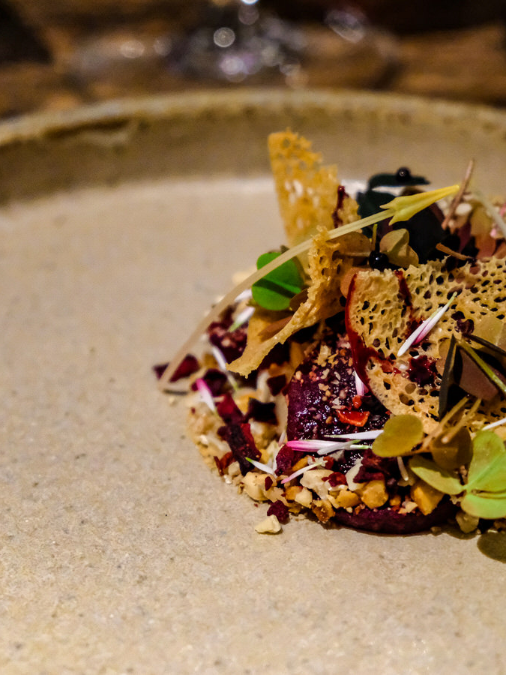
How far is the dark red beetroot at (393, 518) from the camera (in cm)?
26.7
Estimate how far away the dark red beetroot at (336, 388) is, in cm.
27.7
